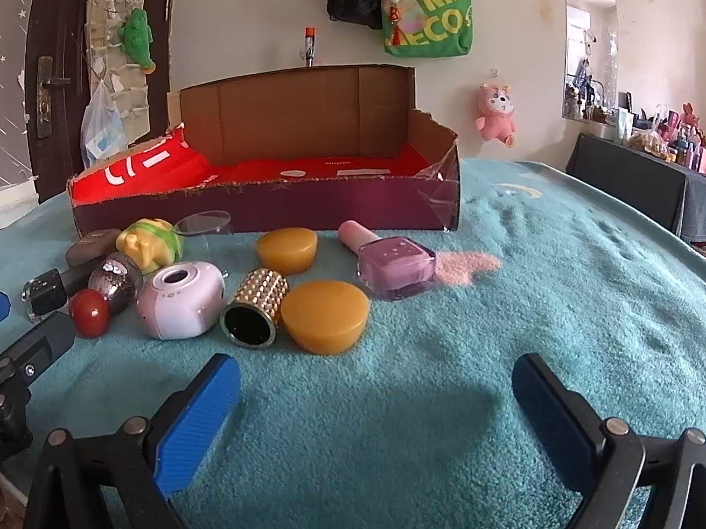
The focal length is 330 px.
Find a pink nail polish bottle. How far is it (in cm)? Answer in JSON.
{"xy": [396, 268], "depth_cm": 16.7}
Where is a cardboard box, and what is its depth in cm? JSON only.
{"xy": [315, 149], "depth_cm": 45.6}
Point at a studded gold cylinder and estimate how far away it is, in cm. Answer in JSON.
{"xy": [250, 319], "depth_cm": 13.3}
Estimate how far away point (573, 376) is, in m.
0.113
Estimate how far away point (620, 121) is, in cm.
101.9
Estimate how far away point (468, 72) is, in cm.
111.3
